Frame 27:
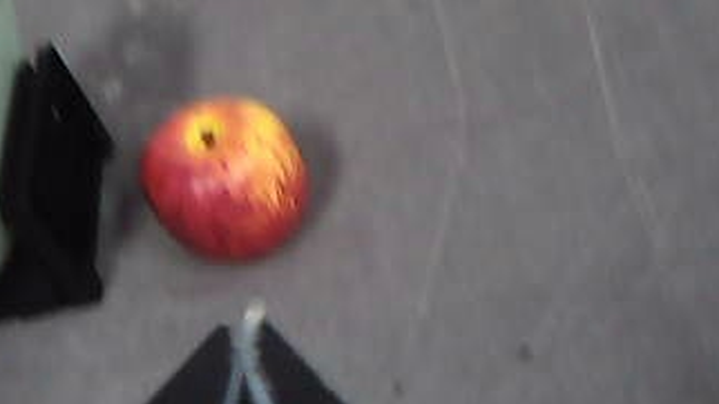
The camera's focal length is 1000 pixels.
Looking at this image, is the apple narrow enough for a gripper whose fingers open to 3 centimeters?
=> no
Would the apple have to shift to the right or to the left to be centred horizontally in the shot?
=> right
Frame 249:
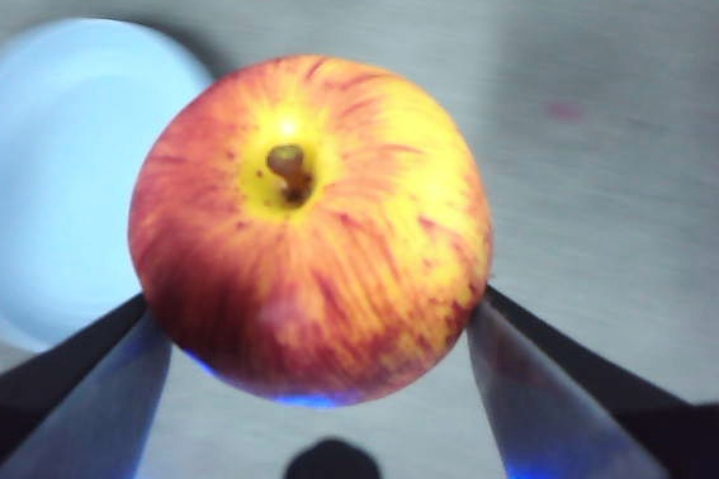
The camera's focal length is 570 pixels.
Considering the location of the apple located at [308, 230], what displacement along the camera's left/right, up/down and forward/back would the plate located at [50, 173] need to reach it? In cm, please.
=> right: 17.8 centimeters, down: 1.5 centimeters, back: 28.2 centimeters
